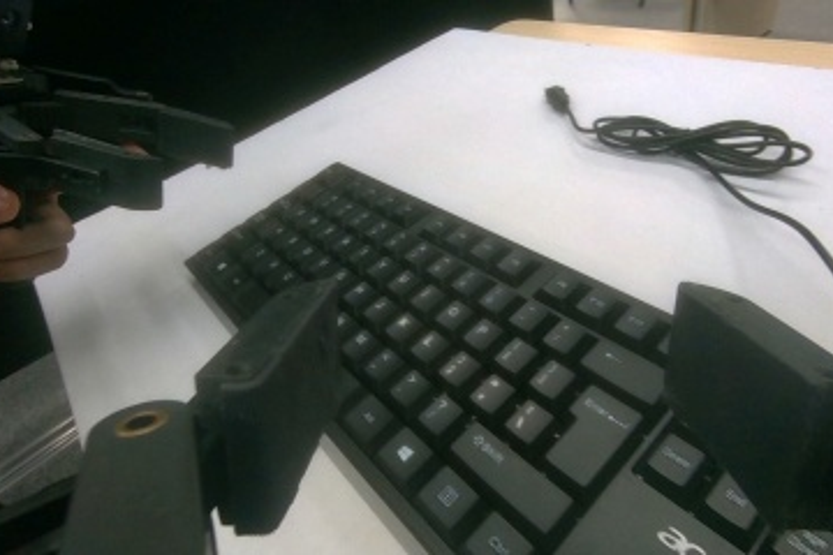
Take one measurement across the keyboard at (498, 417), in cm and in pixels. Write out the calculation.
Actual span ≈ 12.7 cm
Edge pixels: (392, 508), (637, 299)
Span in pixels = √((637 − 392)² + (508 − 299)²) = 322 px
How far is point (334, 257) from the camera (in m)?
0.290
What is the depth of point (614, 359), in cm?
19.2
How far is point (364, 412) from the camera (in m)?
0.203
